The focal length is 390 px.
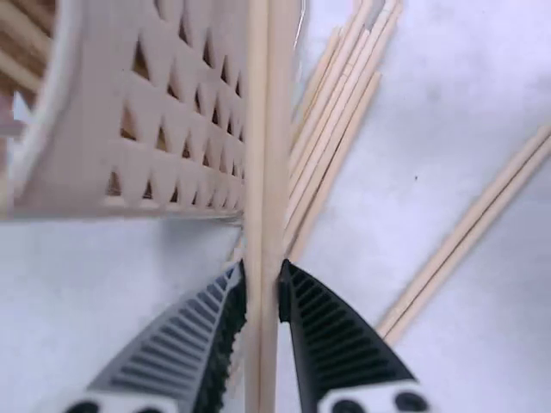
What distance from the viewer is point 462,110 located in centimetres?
19.9

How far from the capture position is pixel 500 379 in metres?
0.19

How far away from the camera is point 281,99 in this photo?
10.8cm

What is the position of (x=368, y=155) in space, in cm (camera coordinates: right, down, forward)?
(5.4, -2.5, 21.1)

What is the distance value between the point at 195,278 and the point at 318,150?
10.3 centimetres

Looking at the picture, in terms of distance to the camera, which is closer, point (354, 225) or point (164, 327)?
point (164, 327)

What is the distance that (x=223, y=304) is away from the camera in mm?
110

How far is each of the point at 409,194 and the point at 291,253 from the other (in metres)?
0.07

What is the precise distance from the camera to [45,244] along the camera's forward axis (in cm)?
25.3

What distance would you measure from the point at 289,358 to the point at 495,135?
0.16 m

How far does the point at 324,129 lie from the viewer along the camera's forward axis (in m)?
0.22

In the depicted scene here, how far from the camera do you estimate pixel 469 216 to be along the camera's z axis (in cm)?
19.8

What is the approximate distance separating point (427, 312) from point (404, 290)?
16mm

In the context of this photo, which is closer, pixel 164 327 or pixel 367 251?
pixel 164 327

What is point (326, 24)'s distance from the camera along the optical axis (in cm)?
21.6

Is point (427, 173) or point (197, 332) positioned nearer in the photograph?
point (197, 332)

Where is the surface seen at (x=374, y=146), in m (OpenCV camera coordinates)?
(0.057, -0.030, 0.210)

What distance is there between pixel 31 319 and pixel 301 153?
20.3 cm

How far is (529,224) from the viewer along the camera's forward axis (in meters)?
0.19

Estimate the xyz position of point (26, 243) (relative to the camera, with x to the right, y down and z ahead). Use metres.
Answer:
(-0.158, 0.027, 0.257)

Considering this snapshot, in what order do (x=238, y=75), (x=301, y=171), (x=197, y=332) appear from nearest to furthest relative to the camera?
(x=197, y=332) → (x=238, y=75) → (x=301, y=171)

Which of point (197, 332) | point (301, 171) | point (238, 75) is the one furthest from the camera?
point (301, 171)

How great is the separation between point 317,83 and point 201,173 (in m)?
0.10
